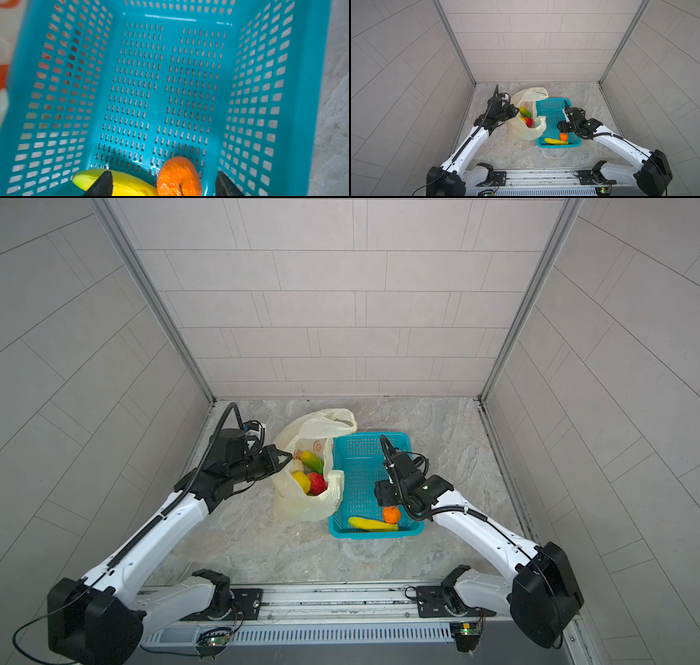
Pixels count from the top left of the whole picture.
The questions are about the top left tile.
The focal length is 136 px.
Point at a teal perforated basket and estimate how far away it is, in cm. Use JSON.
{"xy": [314, 76], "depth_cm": 9.4}
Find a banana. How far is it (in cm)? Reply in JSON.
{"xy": [128, 189], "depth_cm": 17.4}
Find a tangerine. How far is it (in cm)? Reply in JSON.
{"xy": [179, 183], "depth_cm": 16.4}
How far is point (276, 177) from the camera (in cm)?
10.1
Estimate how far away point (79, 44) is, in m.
0.183
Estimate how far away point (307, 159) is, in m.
0.091
